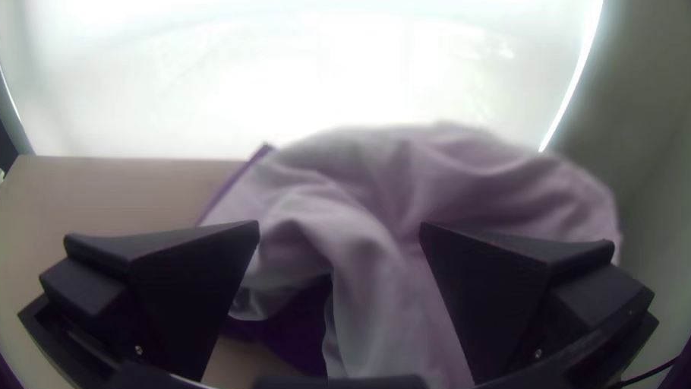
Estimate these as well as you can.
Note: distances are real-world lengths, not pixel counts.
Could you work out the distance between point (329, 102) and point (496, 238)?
45.0 cm
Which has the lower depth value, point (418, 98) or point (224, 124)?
point (418, 98)
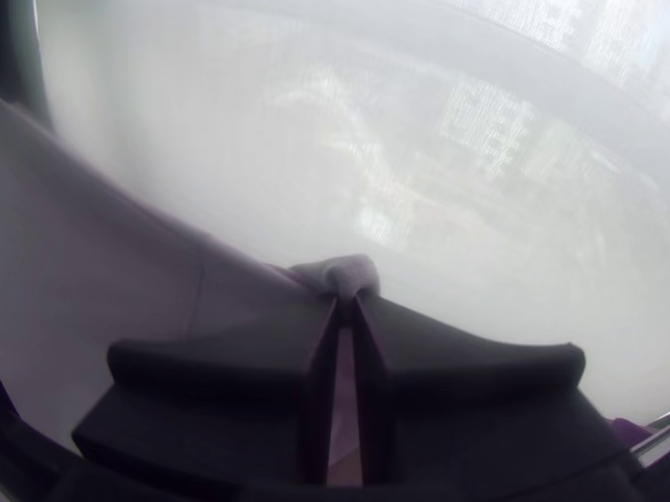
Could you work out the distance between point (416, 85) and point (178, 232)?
28.3 cm
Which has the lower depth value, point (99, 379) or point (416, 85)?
point (99, 379)
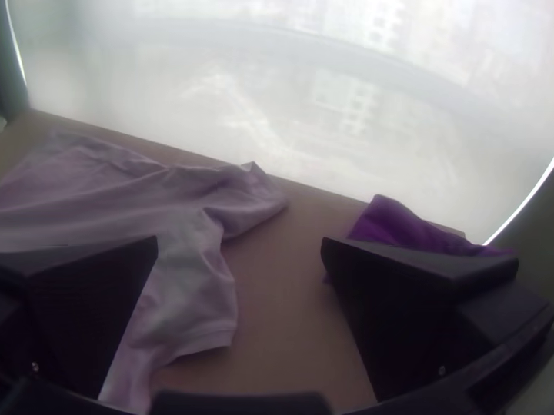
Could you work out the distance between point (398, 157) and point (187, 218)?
51.6 cm
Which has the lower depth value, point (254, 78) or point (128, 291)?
point (128, 291)
